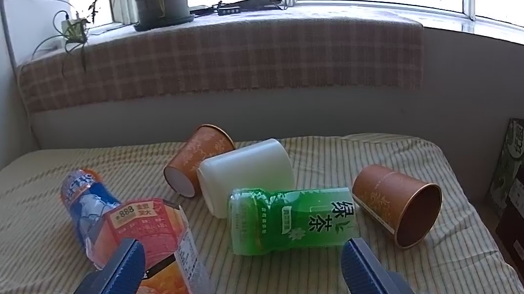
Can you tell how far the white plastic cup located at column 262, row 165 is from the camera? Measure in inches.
13.0 inches
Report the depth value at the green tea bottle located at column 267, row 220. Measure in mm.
263 millimetres
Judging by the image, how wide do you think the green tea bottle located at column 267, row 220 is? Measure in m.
0.053 metres
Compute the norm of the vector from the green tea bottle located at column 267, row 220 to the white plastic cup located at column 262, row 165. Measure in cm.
8.2 centimetres
